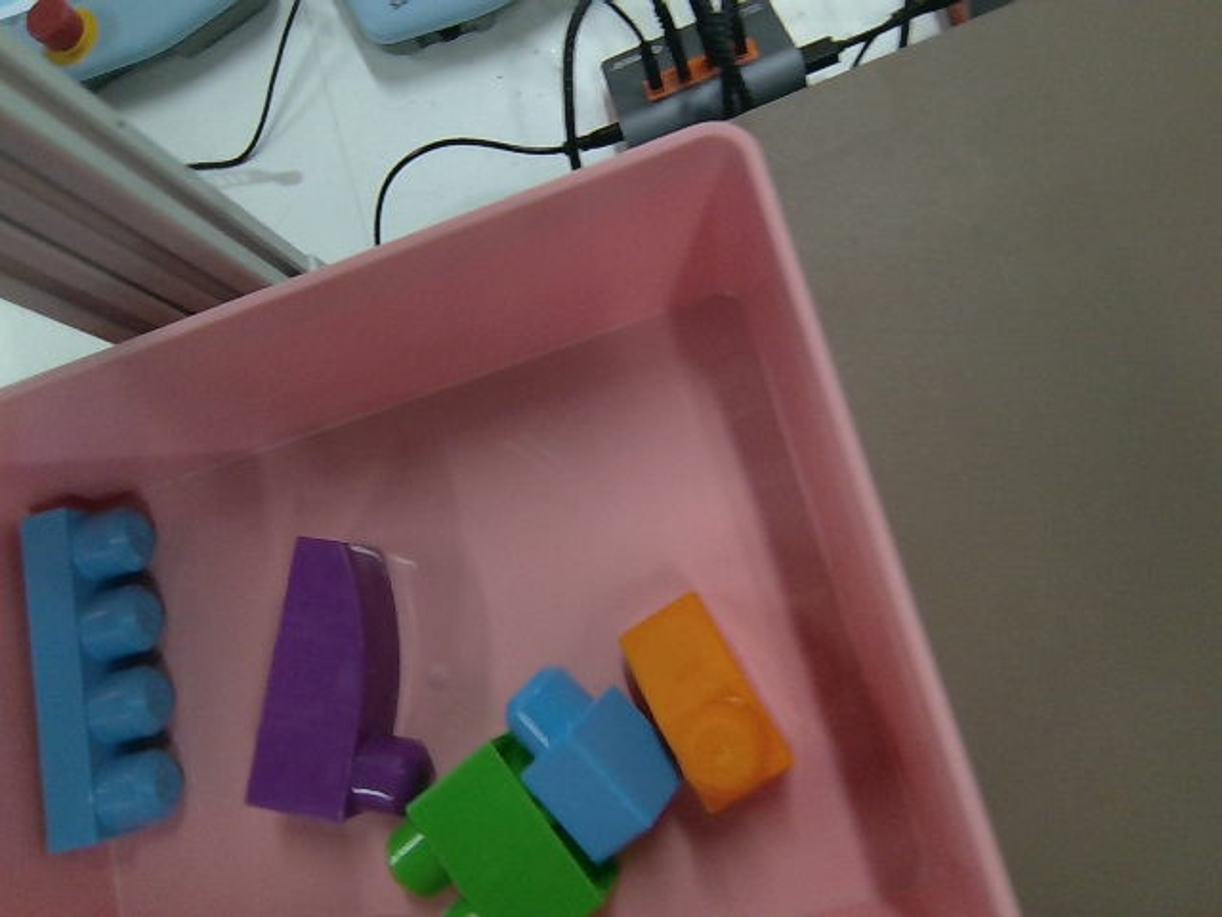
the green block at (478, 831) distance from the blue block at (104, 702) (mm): 159
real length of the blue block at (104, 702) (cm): 12.3
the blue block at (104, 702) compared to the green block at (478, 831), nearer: green block
